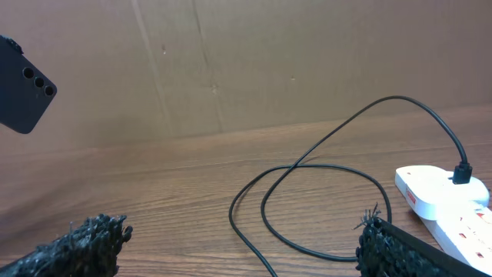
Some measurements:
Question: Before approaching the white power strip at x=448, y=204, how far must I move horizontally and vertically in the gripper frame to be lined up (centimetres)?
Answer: The gripper should go 21.3 centimetres right and 10.0 centimetres down.

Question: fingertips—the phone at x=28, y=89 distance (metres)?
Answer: approx 0.339 metres

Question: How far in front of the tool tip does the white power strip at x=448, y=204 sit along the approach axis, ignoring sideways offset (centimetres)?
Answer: Close to 13.6 centimetres.

